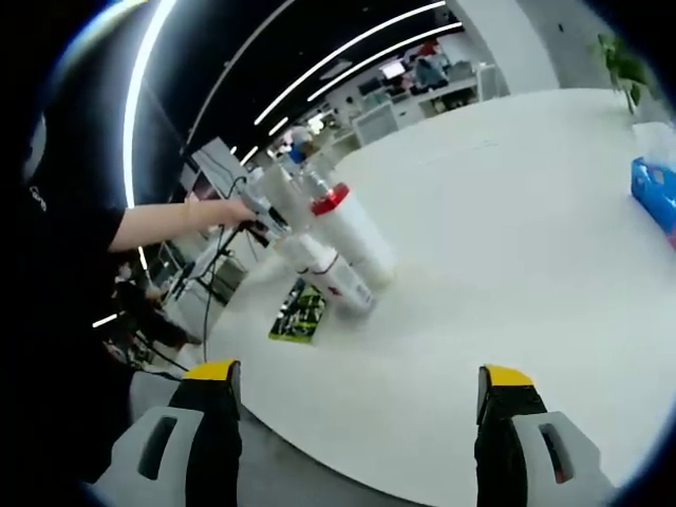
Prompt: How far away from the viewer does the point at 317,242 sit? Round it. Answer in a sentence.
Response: It's about 21 cm away.

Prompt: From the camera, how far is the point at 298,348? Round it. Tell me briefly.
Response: Roughly 28 cm from the viewpoint.

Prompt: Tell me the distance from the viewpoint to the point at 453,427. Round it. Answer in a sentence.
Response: It's about 12 cm away.

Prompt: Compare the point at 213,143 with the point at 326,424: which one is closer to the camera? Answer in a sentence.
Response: The point at 326,424 is nearer.

